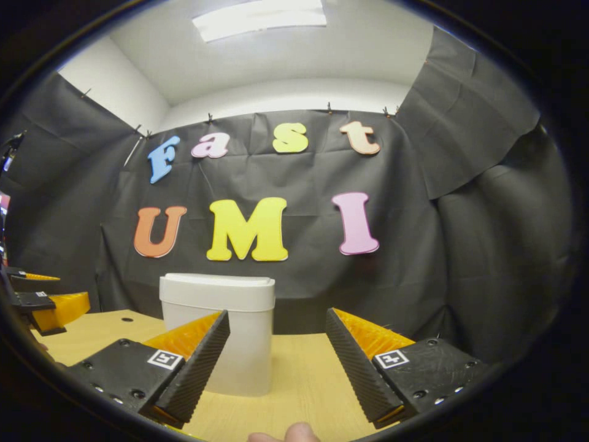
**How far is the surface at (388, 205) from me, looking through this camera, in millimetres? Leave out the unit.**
535

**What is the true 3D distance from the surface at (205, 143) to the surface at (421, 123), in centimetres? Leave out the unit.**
80.7

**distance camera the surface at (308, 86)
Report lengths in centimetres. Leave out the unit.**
75.4

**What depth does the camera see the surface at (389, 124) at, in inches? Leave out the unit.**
21.5

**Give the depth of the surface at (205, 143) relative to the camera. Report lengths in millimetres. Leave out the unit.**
640

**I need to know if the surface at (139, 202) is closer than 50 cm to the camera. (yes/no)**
No

